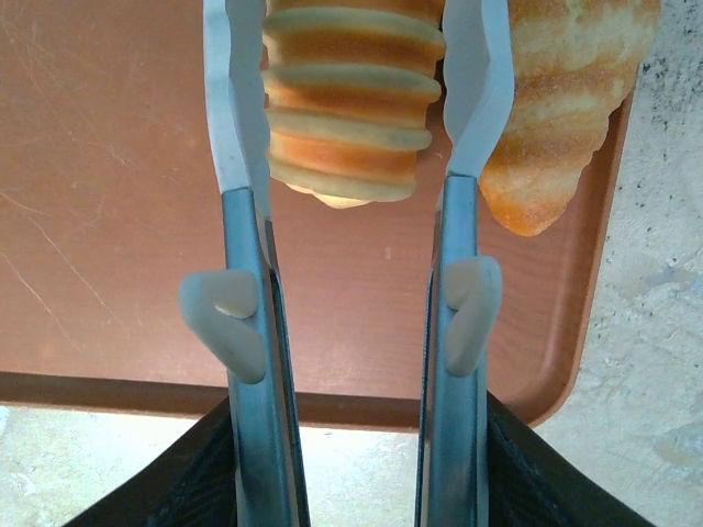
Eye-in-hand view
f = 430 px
### For a person standing where the camera is and facing the same way, which hand, right or left, is farther from the tray at column 110, row 219?
Right.

### If this image were projected onto a see-through screen, is the tray at column 110, row 219 on the left or right for viewers behind the screen?
Right.

